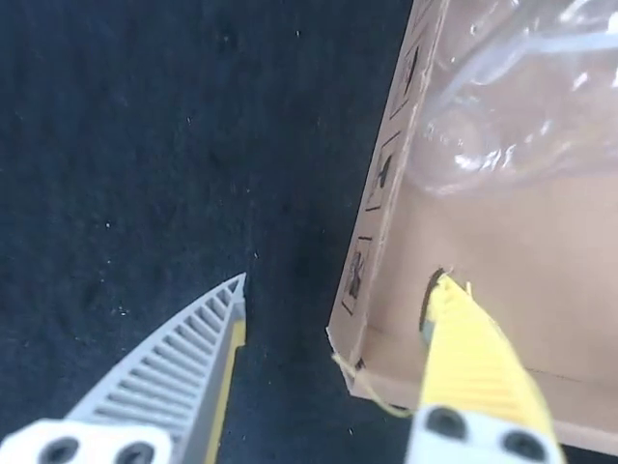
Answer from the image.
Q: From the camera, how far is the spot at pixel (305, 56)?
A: Approx. 0.163 metres
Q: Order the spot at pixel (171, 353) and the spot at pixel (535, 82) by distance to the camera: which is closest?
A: The spot at pixel (171, 353)
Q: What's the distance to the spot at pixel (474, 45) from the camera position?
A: Approx. 0.166 metres
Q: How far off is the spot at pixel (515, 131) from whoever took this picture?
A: Approx. 0.166 metres
